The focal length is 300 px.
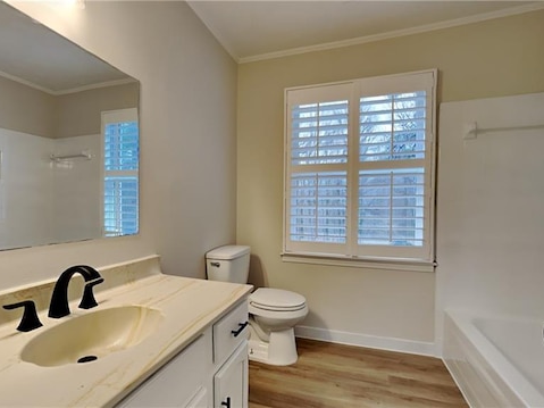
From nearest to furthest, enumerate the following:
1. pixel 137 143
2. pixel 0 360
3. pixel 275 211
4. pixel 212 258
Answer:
pixel 0 360 < pixel 137 143 < pixel 212 258 < pixel 275 211

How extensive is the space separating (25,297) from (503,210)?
271 cm

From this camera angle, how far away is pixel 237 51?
2554 millimetres

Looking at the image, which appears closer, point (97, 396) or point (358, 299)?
point (97, 396)

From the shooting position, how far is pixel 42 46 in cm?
99

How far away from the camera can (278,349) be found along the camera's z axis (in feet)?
7.03

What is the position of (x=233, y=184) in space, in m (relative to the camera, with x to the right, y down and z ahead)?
(-0.35, -0.17, 2.64)

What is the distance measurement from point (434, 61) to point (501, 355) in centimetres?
195

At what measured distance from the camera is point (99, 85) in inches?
47.5

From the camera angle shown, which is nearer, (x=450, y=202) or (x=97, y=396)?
(x=97, y=396)

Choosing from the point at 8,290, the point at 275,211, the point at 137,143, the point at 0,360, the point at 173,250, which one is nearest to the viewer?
the point at 0,360

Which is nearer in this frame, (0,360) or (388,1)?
(0,360)

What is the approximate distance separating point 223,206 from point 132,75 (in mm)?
1257

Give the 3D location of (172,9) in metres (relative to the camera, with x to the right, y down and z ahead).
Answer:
(-0.58, -1.13, 1.70)

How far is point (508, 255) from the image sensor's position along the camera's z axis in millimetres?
2187

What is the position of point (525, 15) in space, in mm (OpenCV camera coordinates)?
(1699, -1274, 2162)

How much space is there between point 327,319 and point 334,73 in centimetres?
203

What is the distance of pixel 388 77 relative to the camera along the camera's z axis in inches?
92.5

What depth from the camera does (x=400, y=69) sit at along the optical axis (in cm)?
237

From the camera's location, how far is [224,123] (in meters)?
2.44

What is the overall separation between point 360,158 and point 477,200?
0.84 metres

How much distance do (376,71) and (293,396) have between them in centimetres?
237

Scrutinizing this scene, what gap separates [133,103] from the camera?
1379 mm
